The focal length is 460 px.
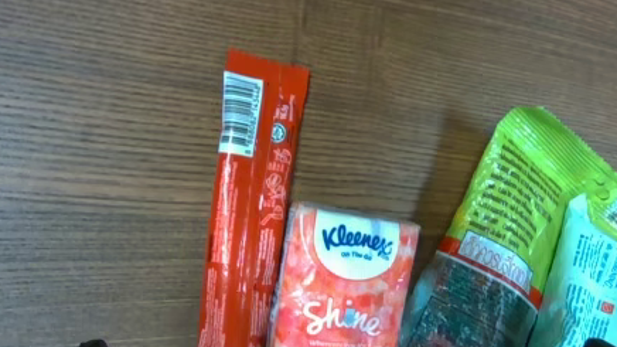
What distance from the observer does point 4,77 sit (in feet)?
0.564

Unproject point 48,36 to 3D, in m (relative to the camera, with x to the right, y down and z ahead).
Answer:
(-0.092, -0.049, 0.175)

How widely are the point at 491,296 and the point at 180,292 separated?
13.5 cm

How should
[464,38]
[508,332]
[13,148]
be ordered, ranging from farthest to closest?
[464,38]
[508,332]
[13,148]

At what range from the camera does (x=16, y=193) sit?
0.567ft

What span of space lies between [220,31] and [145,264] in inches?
3.83

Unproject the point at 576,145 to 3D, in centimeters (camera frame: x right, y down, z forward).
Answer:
(13.0, -1.4, 21.3)

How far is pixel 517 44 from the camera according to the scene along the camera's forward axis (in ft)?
0.769

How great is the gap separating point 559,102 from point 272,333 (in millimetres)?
194

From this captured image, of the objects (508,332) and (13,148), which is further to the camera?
(508,332)

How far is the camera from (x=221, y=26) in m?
0.192

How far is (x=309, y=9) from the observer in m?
0.203

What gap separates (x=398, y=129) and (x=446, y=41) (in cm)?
5.0

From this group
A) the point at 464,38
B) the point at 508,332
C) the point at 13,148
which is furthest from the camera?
the point at 464,38

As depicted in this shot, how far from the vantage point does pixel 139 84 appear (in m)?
0.184

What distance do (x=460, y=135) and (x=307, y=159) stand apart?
8.0 centimetres

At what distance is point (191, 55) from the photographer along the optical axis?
0.621ft

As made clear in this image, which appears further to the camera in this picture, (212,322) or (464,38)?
(464,38)

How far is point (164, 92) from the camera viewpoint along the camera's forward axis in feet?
0.612

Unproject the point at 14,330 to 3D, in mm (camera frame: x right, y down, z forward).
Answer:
(-107, 58, 173)

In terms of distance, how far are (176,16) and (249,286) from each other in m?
0.110

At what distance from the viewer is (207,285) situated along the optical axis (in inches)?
7.28
